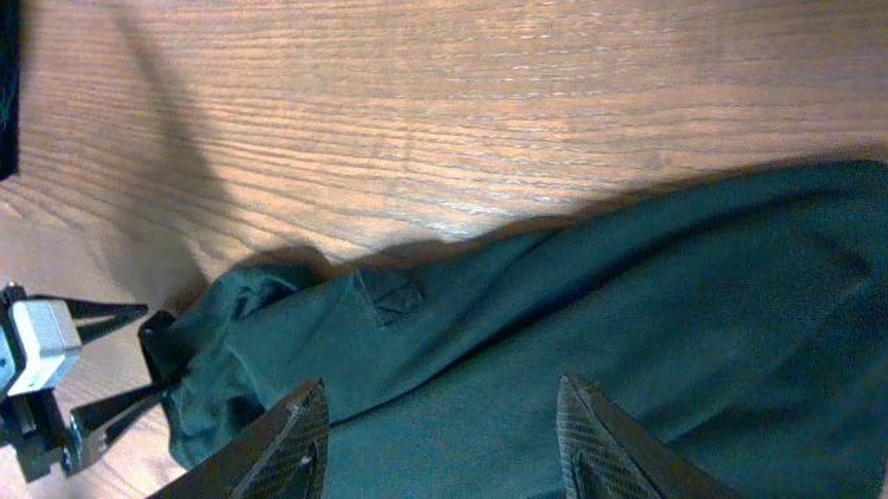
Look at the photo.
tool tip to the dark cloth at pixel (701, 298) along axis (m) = 0.103
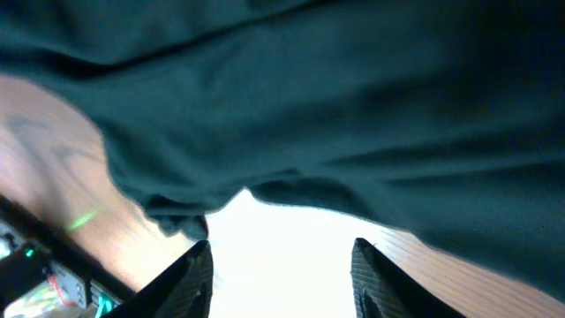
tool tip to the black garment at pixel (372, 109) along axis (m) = 0.072
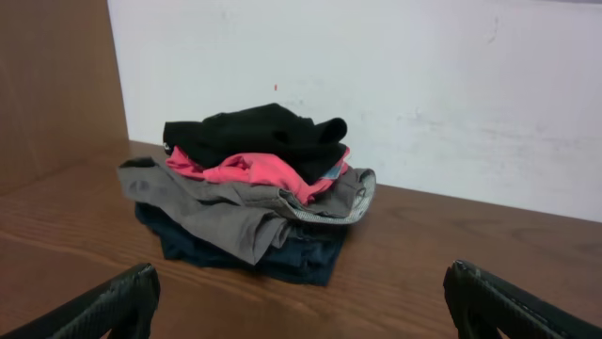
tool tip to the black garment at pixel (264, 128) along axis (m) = 0.277
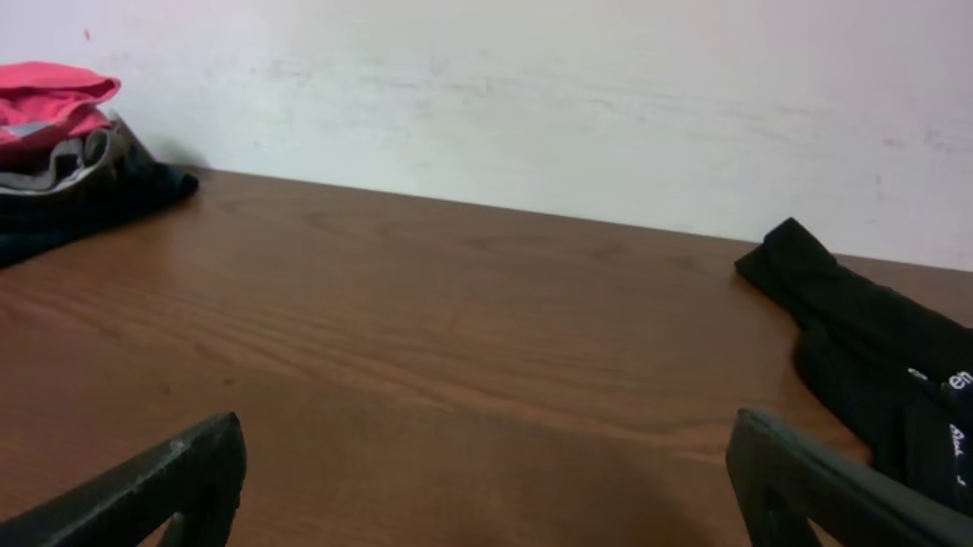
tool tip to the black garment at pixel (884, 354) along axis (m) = 0.258
